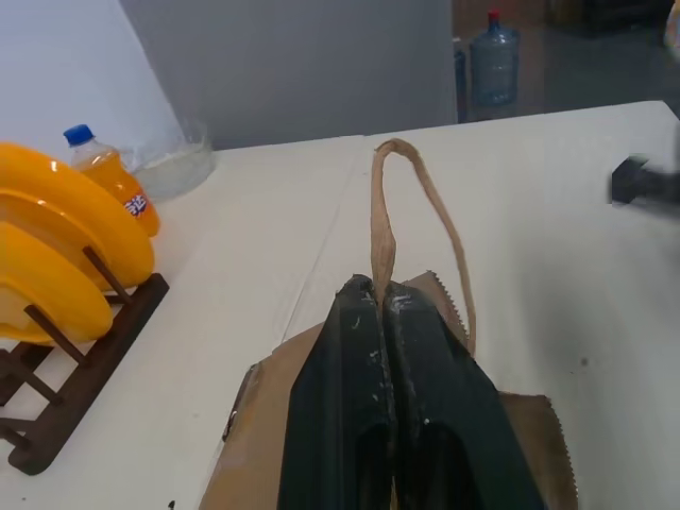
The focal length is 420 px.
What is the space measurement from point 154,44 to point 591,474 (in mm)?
820

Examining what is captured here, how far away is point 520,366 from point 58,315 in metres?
0.353

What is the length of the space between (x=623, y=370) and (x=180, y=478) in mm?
309

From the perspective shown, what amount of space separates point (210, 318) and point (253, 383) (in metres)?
0.102

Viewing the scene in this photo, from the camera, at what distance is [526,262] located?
0.364 m

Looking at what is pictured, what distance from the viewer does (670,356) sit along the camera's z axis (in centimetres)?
27.3

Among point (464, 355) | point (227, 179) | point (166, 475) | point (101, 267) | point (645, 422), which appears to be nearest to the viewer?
point (464, 355)

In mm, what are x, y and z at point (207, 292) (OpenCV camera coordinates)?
(-137, 35, 439)

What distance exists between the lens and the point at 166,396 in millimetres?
349

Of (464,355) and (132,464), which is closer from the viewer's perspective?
(464,355)

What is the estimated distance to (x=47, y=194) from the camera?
336 millimetres

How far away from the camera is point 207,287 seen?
1.462 feet

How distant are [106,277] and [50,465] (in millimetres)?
161

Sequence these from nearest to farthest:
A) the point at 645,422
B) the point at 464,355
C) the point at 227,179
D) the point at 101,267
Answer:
the point at 464,355 < the point at 645,422 < the point at 101,267 < the point at 227,179

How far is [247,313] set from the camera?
0.400m

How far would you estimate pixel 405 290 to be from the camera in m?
0.084

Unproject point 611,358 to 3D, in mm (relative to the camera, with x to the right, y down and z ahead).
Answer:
(184, 67, 280)

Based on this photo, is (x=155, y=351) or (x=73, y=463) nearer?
(x=73, y=463)

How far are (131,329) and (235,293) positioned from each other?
104 mm

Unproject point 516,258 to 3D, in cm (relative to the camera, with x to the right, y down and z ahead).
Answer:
(15.7, -0.1, 36.9)

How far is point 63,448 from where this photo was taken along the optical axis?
1.090 feet

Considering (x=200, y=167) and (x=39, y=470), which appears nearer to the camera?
(x=39, y=470)

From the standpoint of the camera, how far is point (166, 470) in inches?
11.74
